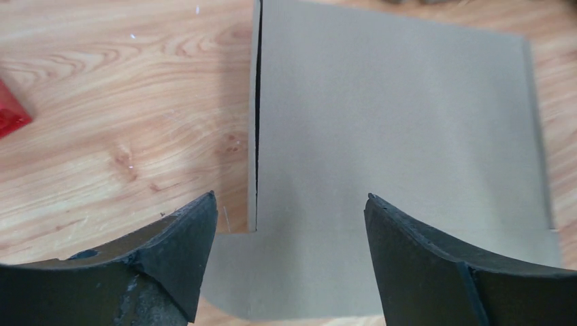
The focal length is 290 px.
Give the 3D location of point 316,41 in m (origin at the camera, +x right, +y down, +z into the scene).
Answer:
(0.018, -0.097, 0.229)

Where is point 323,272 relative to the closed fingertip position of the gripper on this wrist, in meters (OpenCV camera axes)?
(0.022, 0.057, 0.054)

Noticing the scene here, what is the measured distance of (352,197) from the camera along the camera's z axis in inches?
8.48

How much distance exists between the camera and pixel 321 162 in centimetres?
21.4

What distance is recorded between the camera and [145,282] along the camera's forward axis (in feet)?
0.249

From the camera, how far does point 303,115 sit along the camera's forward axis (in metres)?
0.217

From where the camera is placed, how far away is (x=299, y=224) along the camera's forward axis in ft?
0.671

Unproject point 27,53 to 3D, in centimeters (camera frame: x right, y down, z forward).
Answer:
(-22.3, -9.4, 24.3)

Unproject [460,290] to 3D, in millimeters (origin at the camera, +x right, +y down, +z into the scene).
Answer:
(38, 28, 66)

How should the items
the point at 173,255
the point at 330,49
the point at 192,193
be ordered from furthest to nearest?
the point at 192,193 > the point at 330,49 > the point at 173,255

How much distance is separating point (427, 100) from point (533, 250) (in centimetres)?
15.3

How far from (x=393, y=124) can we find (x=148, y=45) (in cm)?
22.7

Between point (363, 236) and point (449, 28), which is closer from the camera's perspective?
point (363, 236)

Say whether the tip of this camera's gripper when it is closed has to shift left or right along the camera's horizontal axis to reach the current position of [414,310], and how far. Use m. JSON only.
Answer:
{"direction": "right", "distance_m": 0.038}

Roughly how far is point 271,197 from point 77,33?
0.226 meters

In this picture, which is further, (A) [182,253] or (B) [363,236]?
(B) [363,236]

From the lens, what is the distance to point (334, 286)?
0.670 feet

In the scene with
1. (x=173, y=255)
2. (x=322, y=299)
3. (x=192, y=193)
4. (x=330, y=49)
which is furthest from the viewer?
(x=192, y=193)

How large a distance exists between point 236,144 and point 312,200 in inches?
3.88

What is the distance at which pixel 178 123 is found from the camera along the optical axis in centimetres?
26.0

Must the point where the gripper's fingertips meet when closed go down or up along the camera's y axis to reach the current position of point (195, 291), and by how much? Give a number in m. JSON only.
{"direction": "down", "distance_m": 0.032}

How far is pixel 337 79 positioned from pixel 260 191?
106mm

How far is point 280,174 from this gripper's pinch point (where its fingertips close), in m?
0.059

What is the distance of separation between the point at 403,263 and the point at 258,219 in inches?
4.66

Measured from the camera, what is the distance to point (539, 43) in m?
0.364

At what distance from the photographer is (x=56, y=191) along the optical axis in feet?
0.763

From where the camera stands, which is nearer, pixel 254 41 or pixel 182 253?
pixel 182 253
